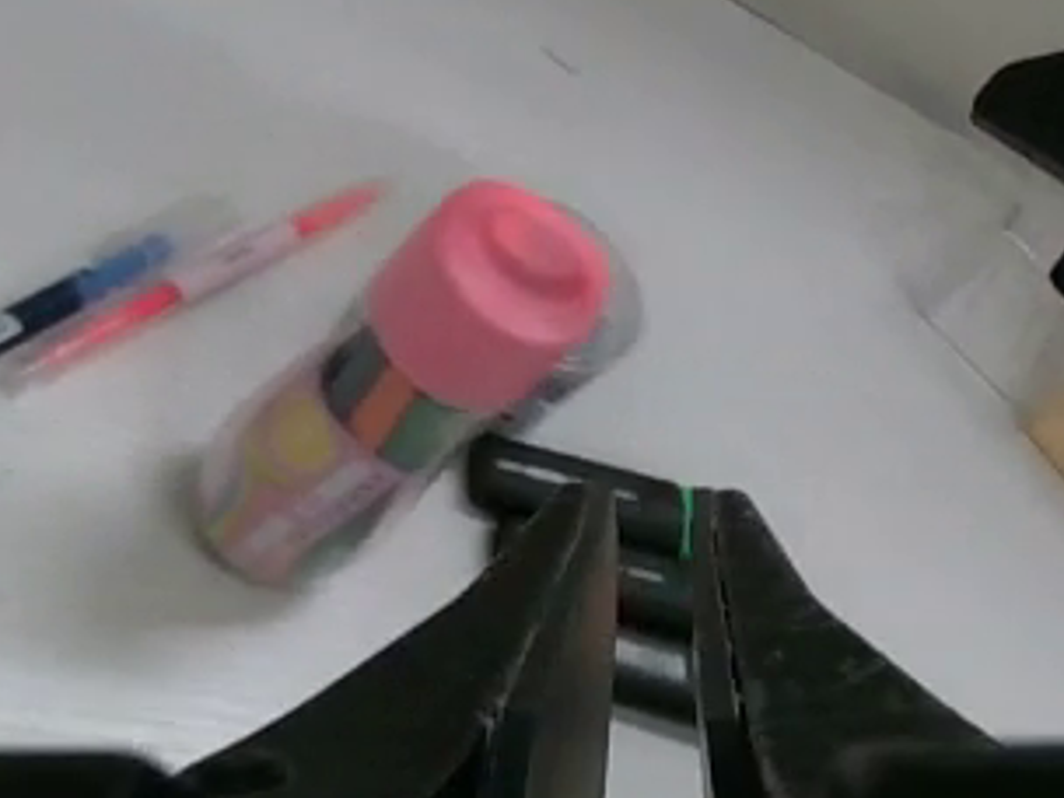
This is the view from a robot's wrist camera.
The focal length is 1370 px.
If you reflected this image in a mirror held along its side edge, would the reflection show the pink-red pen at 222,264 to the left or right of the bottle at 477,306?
right
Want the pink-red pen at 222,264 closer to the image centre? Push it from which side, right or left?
left
